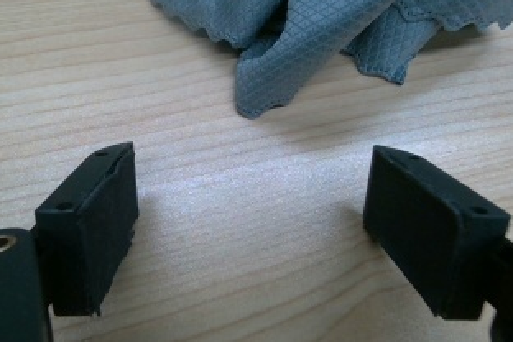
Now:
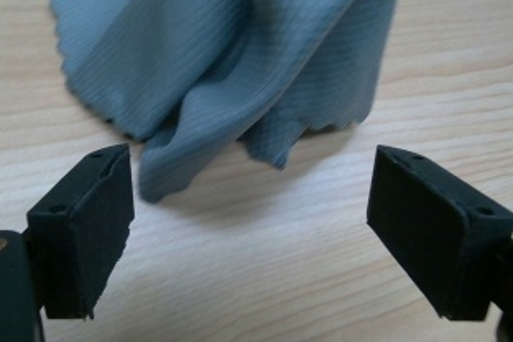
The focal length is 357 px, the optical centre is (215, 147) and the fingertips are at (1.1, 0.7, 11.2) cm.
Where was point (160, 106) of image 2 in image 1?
[261, 4]
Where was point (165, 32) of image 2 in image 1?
out of view
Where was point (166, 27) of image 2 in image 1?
out of view
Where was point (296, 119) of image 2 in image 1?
[425, 19]
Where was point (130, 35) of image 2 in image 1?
out of view
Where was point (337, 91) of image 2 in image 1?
out of view
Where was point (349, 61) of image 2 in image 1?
out of view
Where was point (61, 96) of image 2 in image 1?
[146, 10]
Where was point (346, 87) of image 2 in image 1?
out of view
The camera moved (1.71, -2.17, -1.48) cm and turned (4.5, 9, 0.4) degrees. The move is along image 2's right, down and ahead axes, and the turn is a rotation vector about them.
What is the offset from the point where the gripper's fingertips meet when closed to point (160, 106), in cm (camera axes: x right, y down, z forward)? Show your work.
Match in image 1: (261, 4)
Lens distortion: small
Corrected for the turn = (261, 4) rotated by (-4.5, -9, -0.4) degrees = (203, 36)
Shift in y = 36 - 106 = -70 px
Pixels from centre = 36 - 147 = -111 px
Depth = (focal length * move down - pixels from centre * move ahead) / shift = (357 * (-2.17) - (-111) * (-1.48)) / (-70) = (-774.69 - 164.28) / (-70) = -938.97 / (-70) = 13.4 cm
Right of the camera = (x - centre x) * depth / focal length = (160 - 215) * 13.4 / 357 = -2.1 cm
Down from the camera = (y - centre y) * depth / focal length = (106 - 147) * 13.4 / 357 = -1.5 cm
Offset = (right, down, depth) - fingertips = (-2.1, -1.5, 13.4) - (1.1, 0.7, 11.2) = (-3.2, -2.2, 2.2) cm
Would the fingertips close on that exact spot? no
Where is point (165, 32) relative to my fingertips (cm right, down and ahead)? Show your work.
Match in image 1: out of view, so can't triangulate
Estimated depth ≈ 12.9 cm
Right of the camera = (x - centre x) * depth / focal length = (165 - 215) * 12.9 / 357 = -1.8 cm
Down from the camera = (y - centre y) * depth / focal length = (32 - 147) * 12.9 / 357 = -4.2 cm
Offset = (right, down, depth) - fingertips = (-1.8, -4.2, 12.9) - (1.1, 0.7, 11.2) = (-2.9, -4.9, 1.7) cm
Would the fingertips close on that exact spot? no
